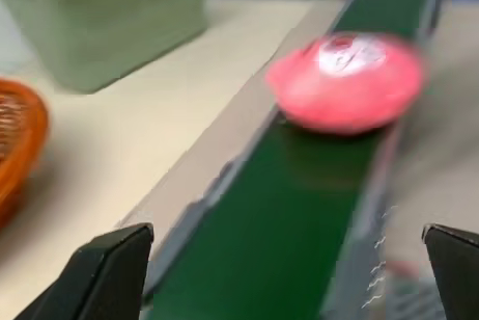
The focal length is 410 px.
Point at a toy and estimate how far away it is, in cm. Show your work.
Pixel: (346, 78)
Endpoints: (269, 84), (421, 84)
Apparent size = 421 − 269 = 152 px
Real size ≈ 10.1 cm
Depth = focal length × real size ÷ apparent size = 410 × 10.1 ÷ 152 = 27.2 cm
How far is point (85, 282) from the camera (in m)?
0.07
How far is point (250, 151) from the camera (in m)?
0.28
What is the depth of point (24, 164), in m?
0.30
